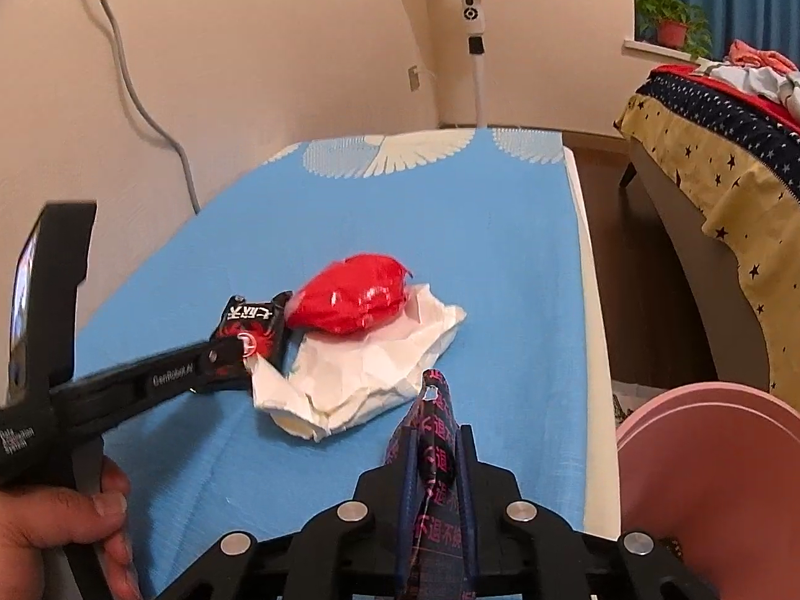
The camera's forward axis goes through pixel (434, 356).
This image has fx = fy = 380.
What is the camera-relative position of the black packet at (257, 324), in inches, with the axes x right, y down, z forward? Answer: (-4.5, -0.6, 8.9)
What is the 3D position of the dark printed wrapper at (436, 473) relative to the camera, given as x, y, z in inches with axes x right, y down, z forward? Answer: (0.0, 1.4, 4.0)
